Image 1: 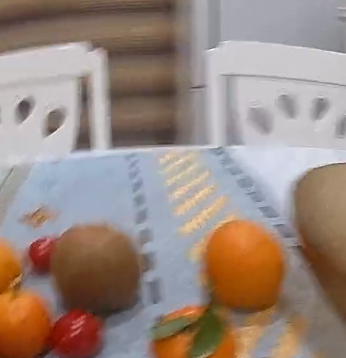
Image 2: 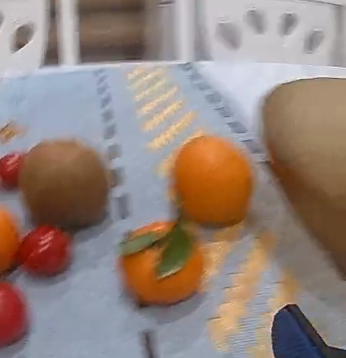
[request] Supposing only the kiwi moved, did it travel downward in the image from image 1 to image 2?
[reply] no
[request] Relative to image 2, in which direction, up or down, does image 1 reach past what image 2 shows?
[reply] up
